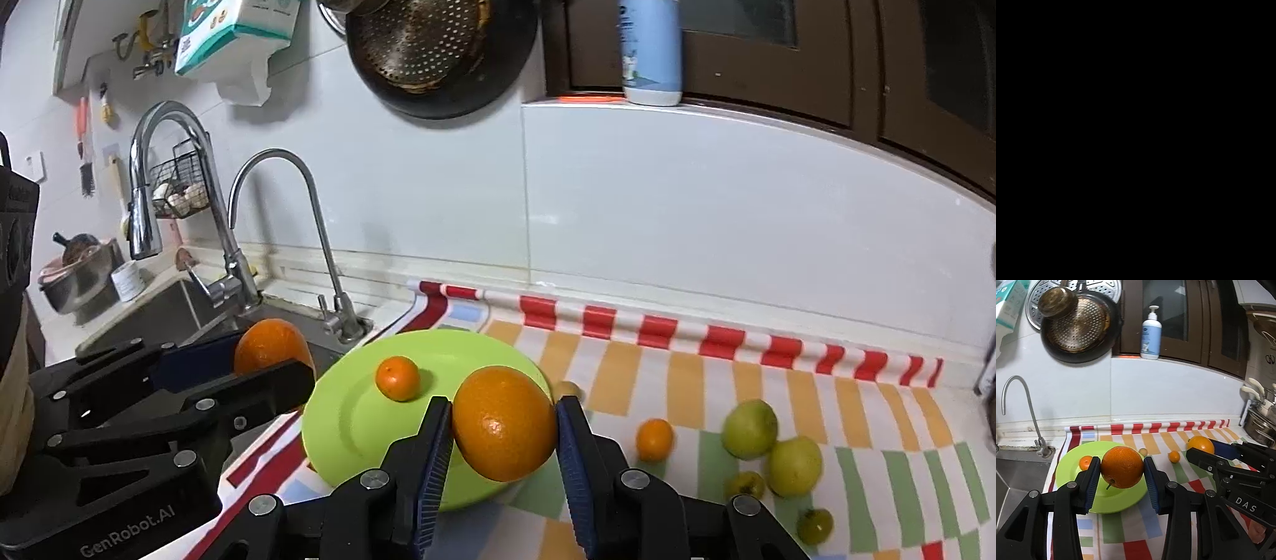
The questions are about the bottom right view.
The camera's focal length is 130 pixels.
### Give me the range from the camera to pixel <1222, 418>.
about 55.8 cm

### Find the depth of pixel <1032, 426>.
about 37.0 cm

### Camera distance of pixel <1061, 332>?
about 24.0 cm

### Camera-to-lime-green plate @ <1071, 475> range?
about 25.8 cm

### Work out how far the large orange @ <1122, 469> is from the camera's viewpoint.
about 10.4 cm

### So how far away from us is pixel <1201, 361> in this picture?
about 48.2 cm

### Pixel <1122, 325> vs pixel <1127, 475>: is the first one farther from the camera? Answer yes or no.
yes

### How far away from the viewer does pixel <1158, 458> sit?
about 36.2 cm

